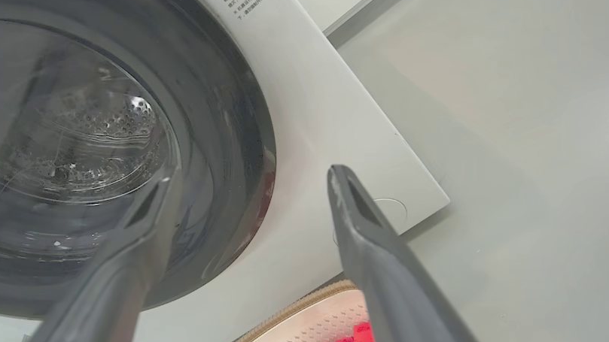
Could you estimate how far pixel <44, 276> is from the camera?
(A) 29.6cm
(B) 44.1cm
Answer:
B
Could you estimate how far pixel <270, 62> is from the camera?
(A) 55.3cm
(B) 36.4cm
Answer:
B
Could you estimate how far pixel <193, 55> is from the camera?
(A) 226.7cm
(B) 32.1cm
(C) 118.2cm
(D) 61.6cm
Answer:
B
Could you estimate how far pixel <11, 107> is from the camera?
(A) 159.3cm
(B) 75.1cm
(C) 35.4cm
Answer:
C
Could you estimate how far pixel <273, 286> is from the camera?
(A) 78.8cm
(B) 55.7cm
(C) 157.4cm
(D) 111.3cm
Answer:
B
Could you estimate how far pixel <519, 128> is from the camera?
(A) 207.5cm
(B) 32.9cm
(C) 60.8cm
(D) 112.3cm
Answer:
C
